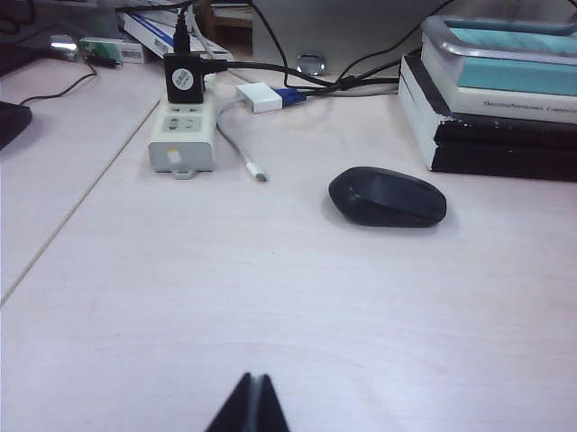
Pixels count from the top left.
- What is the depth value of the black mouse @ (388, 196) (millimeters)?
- 321 millimeters
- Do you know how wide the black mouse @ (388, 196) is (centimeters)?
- 4.8 centimeters
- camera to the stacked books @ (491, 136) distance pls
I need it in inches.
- 15.7 inches
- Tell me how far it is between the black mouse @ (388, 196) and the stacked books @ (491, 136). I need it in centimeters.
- 15.5 centimeters
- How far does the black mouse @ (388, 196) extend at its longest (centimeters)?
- 9.7 centimeters
